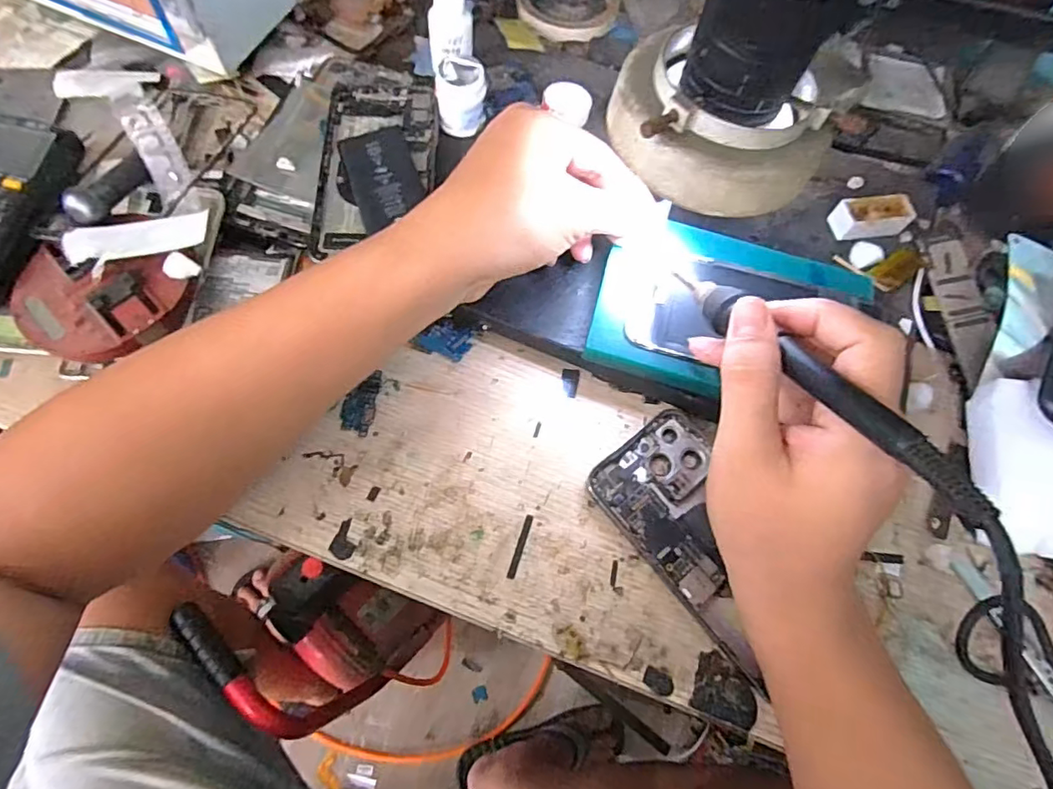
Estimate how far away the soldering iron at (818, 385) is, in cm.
23.2
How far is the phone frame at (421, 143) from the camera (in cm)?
37.0
